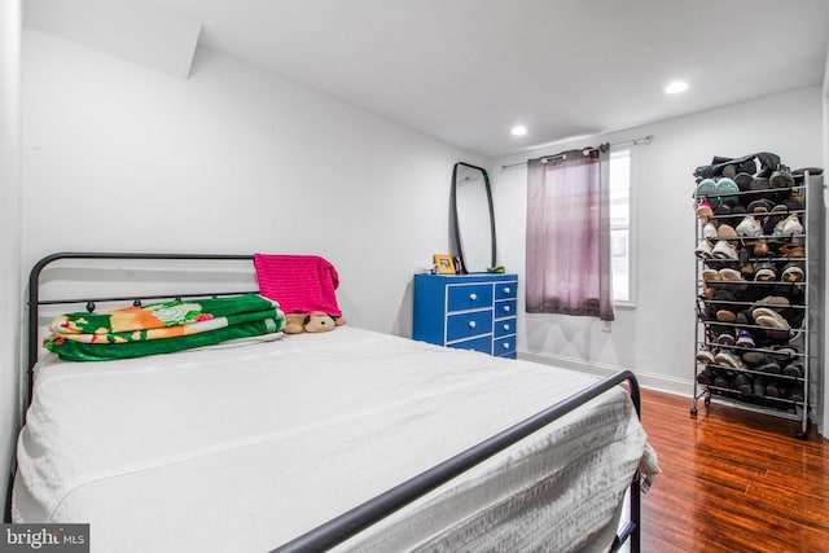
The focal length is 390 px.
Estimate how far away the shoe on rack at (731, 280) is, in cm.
263.5
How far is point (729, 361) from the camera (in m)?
2.674
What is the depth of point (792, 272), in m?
2.412
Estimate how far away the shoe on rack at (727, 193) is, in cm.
265.4
